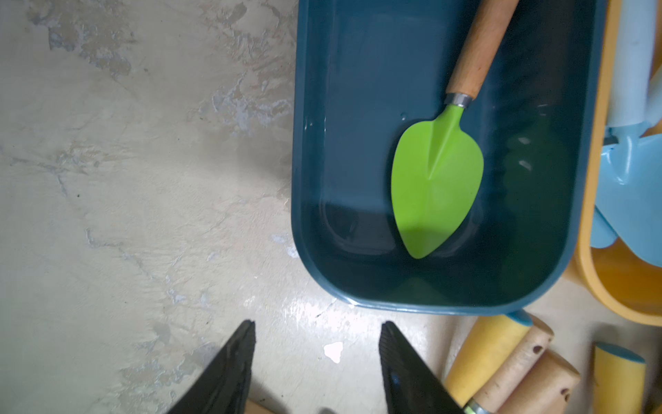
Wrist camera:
**The surface at <339, 224> closer than 0.087 m to the lens?**
No.

**Give an estimate of the distance between the dark blue storage box seen at <322, 143> and the surface at <90, 254>.**
Just about 0.223 m.

**Is the surface at <448, 124> nearer to the camera than the surface at <154, 344>, or the other way round?**
Should be the surface at <448, 124>.

**depth of the dark blue storage box seen at <322, 143>**
Looks like 0.189 m.

**Please determine how far apart the surface at <448, 124> and the surface at <107, 258> are.**
My estimate is 0.305 m.

